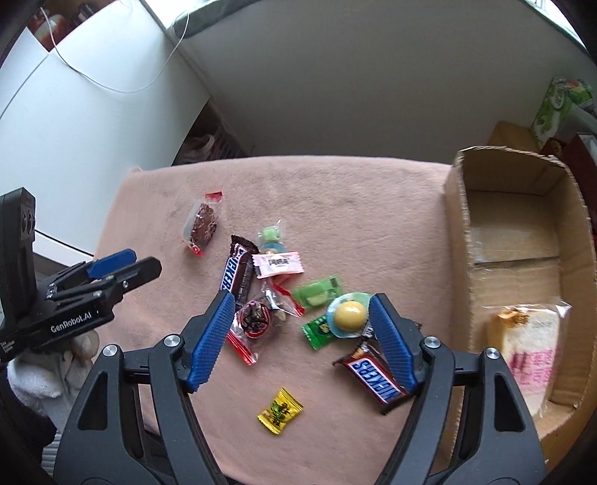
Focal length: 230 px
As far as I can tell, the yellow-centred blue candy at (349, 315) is eighteen centimetres from the camera.
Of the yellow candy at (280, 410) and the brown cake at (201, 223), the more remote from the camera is the brown cake.
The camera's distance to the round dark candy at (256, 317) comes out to nineteen centimetres.
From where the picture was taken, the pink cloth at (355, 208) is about twenty-three centimetres away.
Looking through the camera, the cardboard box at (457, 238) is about sixteen centimetres away.
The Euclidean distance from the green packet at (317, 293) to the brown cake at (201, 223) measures fifteen centimetres.
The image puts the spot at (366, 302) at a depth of nineteen centimetres.
